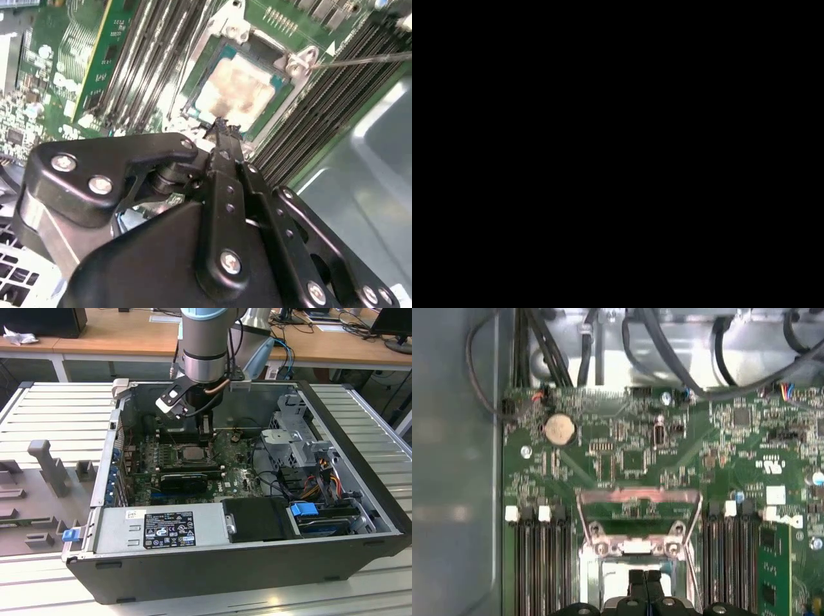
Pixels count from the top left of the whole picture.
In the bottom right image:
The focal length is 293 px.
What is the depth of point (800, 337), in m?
0.215
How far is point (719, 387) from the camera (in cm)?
19.7
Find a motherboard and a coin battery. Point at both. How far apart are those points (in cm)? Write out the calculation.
Motherboard: pixel (748, 439), depth: about 19.7 cm
Coin battery: pixel (559, 429), depth: about 19.1 cm
Offset in the image plane: about 12.7 cm
Depth offset = 19.7 - 19.1 = 0.6 cm
Straight-line distance = sqrt(offset in the image plane^2 + depth offset^2) = sqrt(12.7^2 + 0.6^2) = 12.7 cm
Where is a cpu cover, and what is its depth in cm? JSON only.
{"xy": [638, 496], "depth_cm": 18.8}
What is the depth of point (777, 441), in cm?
19.6
